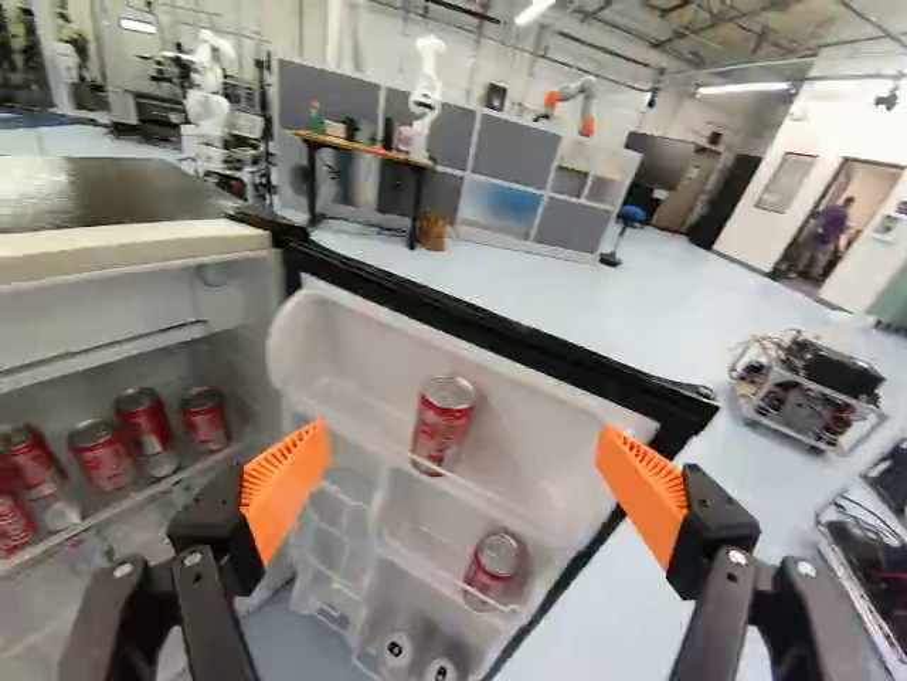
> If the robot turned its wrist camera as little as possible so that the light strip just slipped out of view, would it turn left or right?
left
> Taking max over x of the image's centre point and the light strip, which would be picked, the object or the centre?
the object
